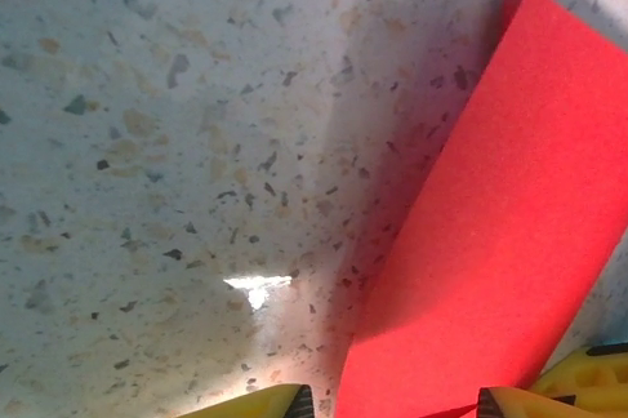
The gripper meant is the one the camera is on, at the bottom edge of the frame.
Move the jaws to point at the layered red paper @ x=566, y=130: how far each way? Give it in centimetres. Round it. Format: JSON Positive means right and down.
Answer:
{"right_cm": 4, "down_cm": -4}
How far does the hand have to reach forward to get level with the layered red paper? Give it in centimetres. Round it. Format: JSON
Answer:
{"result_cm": 4}
